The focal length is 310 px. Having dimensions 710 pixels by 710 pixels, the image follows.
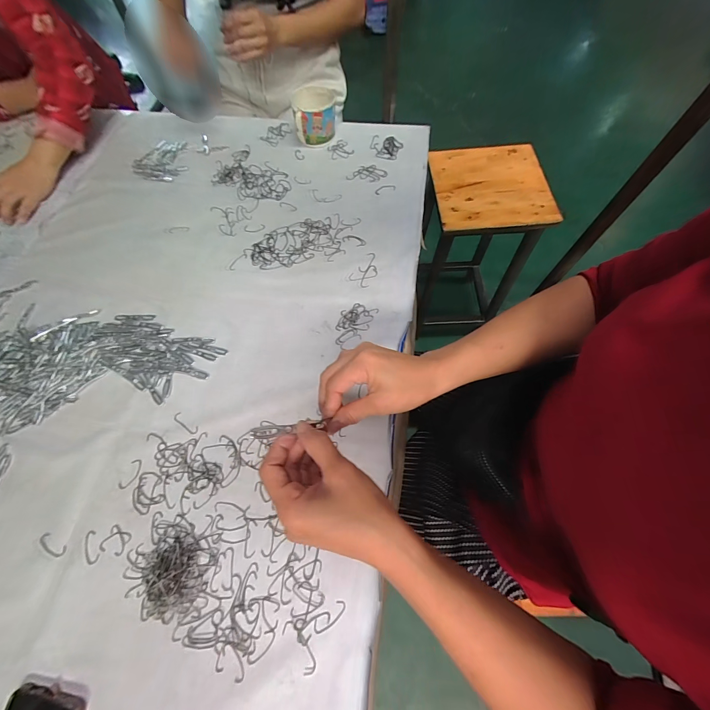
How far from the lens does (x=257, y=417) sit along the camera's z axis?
1.449ft

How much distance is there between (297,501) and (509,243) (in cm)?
136.9

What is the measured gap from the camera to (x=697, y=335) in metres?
0.17

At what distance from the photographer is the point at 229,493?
1.327 ft

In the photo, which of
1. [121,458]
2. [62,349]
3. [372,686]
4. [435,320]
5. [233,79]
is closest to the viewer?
[372,686]

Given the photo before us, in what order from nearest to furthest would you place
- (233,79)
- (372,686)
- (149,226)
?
(372,686) < (149,226) < (233,79)

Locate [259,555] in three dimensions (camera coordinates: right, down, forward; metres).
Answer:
(-0.115, 0.242, 0.374)

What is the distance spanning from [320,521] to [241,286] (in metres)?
0.44

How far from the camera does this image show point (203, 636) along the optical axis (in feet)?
1.14

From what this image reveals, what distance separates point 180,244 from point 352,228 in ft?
1.06

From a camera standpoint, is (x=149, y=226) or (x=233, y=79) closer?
(x=149, y=226)

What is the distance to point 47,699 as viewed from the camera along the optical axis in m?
0.33

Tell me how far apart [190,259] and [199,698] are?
59.9 cm

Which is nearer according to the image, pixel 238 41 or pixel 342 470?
pixel 342 470

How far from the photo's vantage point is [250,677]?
329 mm

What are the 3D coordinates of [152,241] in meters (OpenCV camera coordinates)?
(-0.382, -0.216, 0.586)

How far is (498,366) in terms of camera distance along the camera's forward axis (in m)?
0.31

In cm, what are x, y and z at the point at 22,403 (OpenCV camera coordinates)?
(-49.7, 7.3, 46.4)

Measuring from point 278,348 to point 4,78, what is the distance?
96.7 centimetres

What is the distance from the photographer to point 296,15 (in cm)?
71.0

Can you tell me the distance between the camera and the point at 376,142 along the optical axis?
68.3cm

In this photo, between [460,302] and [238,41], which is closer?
[238,41]

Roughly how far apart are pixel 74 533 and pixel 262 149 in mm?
746
